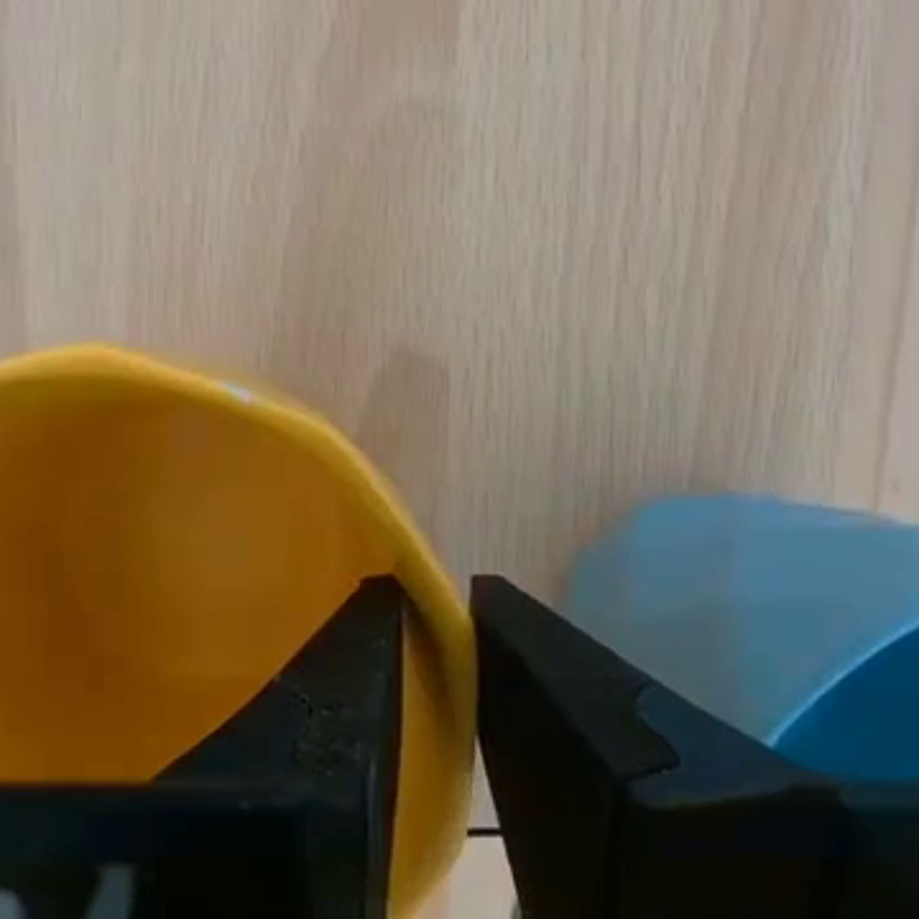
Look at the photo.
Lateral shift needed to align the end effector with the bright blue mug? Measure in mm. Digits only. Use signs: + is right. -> 57
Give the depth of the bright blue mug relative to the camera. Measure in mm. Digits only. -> 111
